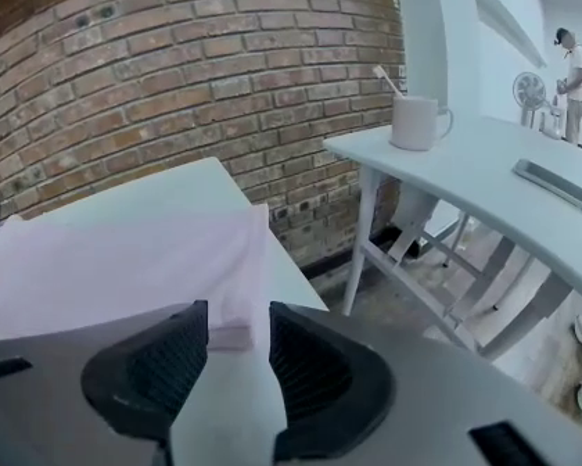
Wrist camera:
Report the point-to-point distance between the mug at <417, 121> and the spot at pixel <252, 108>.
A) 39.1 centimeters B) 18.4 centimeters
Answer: A)
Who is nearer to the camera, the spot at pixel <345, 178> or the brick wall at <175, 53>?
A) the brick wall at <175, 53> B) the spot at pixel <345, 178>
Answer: A)
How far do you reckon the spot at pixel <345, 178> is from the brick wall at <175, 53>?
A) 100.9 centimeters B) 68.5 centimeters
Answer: B)
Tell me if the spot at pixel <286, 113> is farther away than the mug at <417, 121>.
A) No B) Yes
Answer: B)
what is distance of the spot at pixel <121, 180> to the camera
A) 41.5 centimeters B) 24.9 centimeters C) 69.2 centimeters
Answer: A)
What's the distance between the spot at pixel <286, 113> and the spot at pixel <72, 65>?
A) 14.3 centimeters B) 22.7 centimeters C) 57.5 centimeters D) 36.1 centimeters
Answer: C)
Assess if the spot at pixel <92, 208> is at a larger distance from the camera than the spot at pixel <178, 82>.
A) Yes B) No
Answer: B)
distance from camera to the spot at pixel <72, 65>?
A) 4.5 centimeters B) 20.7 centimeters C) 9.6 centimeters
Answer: B)
